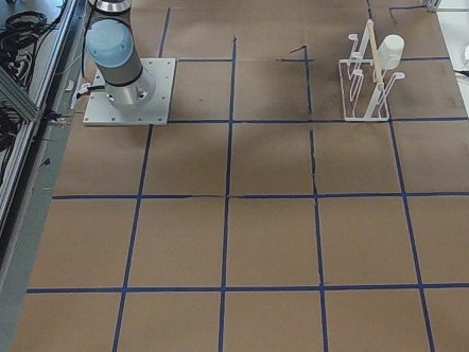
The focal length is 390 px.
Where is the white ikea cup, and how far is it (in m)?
(391, 51), 1.120 m
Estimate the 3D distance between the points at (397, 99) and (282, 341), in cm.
76.5
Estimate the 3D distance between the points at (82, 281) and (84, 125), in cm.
45.8
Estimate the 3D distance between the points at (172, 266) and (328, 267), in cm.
38.8
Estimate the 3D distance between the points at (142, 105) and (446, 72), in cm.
96.5
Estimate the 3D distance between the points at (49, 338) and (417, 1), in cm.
151.5
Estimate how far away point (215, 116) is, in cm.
118.9
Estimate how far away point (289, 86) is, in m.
1.246
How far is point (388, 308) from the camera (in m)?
0.922
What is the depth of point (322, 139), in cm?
114.9
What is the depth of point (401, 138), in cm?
114.8
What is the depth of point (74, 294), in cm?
94.3
